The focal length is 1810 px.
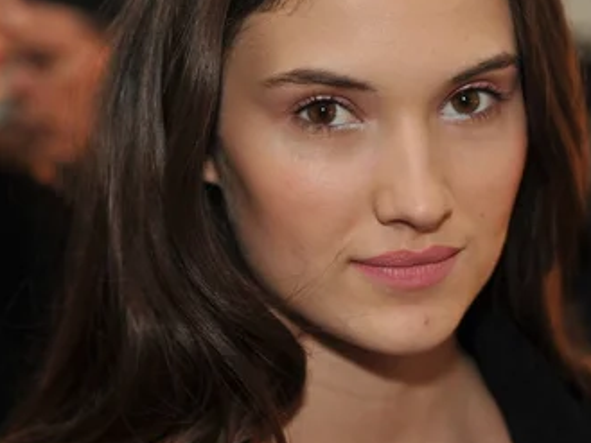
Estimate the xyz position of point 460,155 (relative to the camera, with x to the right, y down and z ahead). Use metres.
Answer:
(0.14, -0.06, 1.58)

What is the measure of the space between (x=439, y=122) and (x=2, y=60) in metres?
1.80

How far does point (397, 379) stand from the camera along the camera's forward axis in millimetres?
1712

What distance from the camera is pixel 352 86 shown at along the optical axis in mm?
1525

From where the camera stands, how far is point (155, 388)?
1663mm

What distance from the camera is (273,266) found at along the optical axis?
1609 millimetres

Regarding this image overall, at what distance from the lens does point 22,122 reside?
348cm

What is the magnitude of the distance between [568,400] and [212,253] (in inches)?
17.1

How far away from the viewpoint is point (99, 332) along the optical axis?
5.61 ft

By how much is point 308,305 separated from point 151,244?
0.15 m

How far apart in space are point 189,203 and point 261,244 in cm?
8

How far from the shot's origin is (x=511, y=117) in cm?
163

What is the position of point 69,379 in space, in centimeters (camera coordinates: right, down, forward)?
(-22, 15, 175)

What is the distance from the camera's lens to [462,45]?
5.09 feet

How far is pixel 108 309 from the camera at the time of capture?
170 cm

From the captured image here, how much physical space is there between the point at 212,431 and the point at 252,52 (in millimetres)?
354

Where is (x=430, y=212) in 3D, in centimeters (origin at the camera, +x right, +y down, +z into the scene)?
(11, -1, 153)

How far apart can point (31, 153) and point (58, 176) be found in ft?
3.60
